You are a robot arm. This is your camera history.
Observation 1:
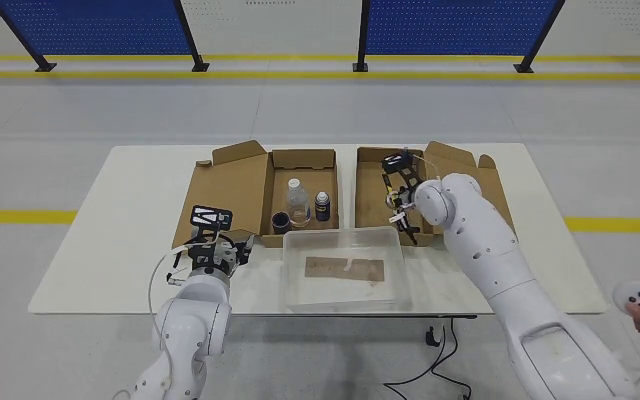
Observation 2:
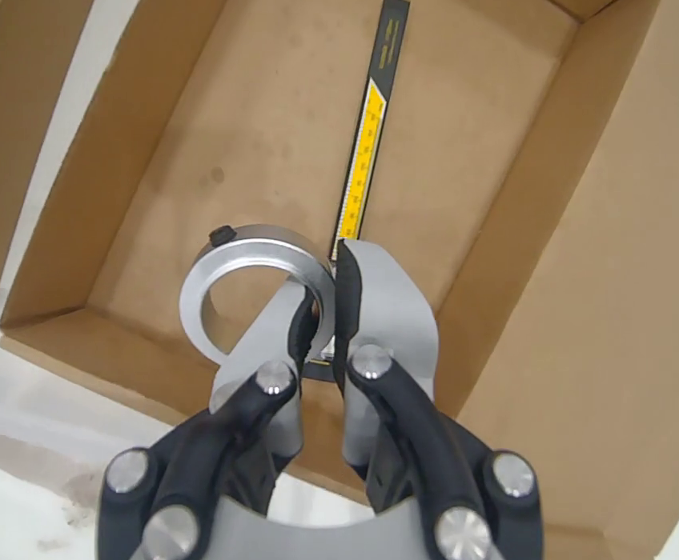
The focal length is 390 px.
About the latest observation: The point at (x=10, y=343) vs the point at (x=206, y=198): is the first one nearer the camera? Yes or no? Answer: yes
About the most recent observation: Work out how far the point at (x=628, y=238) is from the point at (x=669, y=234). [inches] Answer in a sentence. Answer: The 3D distance between the point at (x=628, y=238) and the point at (x=669, y=234) comes to 1.6 inches.
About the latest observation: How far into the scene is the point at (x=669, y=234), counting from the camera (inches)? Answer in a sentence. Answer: The z-distance from the camera to the point at (x=669, y=234) is 8.8 inches.
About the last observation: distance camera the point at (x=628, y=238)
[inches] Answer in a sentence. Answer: Measured from the camera, the point at (x=628, y=238) is 8.2 inches away.
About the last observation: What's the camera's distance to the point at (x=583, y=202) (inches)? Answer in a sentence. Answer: Judging by eye, the point at (x=583, y=202) is 7.4 inches from the camera.
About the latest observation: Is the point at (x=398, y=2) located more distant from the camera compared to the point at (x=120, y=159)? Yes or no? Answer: yes
